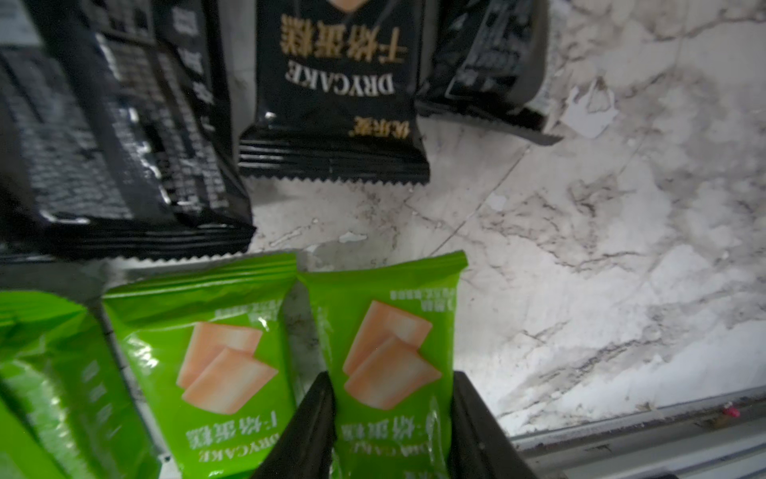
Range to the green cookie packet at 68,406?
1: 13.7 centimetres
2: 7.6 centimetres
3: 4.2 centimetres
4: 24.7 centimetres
2: 7.6 centimetres
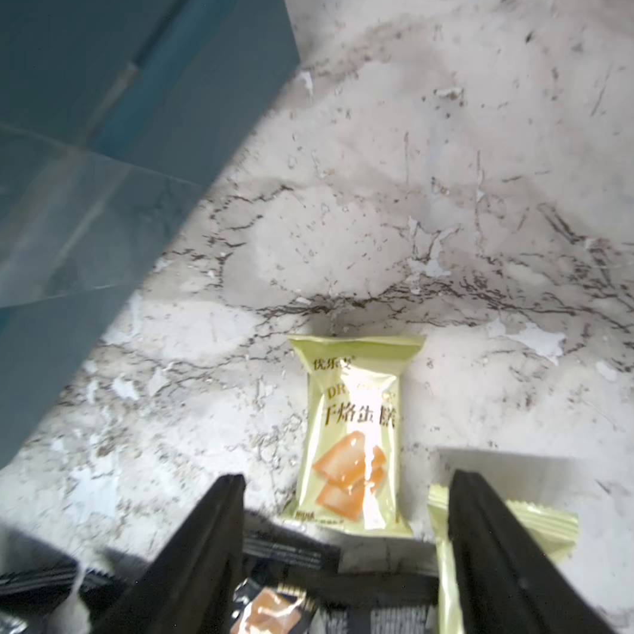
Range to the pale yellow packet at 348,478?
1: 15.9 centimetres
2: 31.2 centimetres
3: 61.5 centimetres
1: 15.9 centimetres
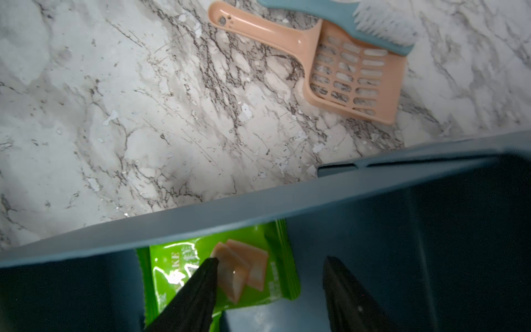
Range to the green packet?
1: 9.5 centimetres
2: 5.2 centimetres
1: 9.5 centimetres
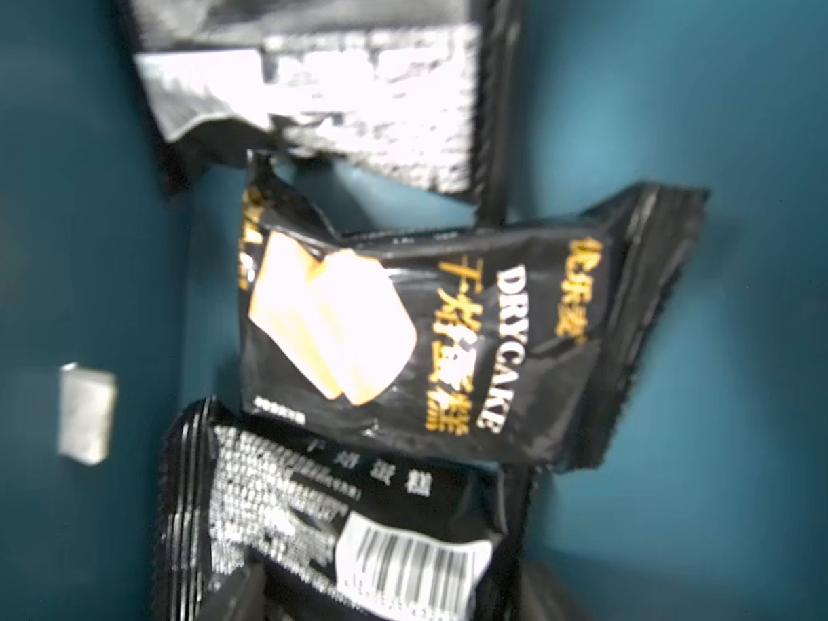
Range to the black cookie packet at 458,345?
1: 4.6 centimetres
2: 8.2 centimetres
2: 8.2 centimetres
